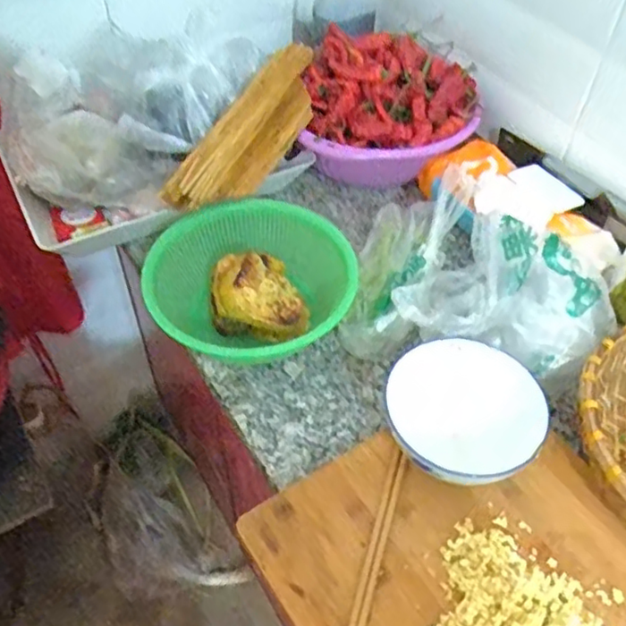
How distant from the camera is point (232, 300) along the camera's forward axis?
0.66 m

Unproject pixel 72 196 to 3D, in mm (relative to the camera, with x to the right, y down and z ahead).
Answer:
(-290, -141, 777)

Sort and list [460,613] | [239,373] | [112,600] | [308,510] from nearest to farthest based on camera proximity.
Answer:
[460,613]
[308,510]
[239,373]
[112,600]

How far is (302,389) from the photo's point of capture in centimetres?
70.2

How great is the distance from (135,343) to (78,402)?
0.19m

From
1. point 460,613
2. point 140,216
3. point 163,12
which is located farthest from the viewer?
point 163,12

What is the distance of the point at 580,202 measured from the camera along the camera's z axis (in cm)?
84.8

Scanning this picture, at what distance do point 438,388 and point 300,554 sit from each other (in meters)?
0.20

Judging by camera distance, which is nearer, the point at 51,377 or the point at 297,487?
the point at 297,487

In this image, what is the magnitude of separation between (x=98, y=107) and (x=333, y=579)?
0.70m

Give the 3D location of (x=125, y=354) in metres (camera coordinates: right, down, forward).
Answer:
(-0.392, 0.087, 1.342)

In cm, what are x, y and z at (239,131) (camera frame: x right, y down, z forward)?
(-8.9, -22.1, 77.9)

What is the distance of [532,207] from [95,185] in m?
0.55

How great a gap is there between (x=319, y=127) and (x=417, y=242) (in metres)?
0.22

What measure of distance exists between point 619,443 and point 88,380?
1054mm

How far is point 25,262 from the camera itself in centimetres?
88.1

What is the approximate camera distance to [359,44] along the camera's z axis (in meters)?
0.92

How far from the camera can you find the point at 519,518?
23.44 inches

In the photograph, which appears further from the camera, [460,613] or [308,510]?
[308,510]

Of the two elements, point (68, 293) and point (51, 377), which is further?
point (51, 377)

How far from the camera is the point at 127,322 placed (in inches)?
50.51

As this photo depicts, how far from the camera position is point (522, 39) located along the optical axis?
2.867 ft

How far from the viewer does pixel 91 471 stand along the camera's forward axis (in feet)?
3.98
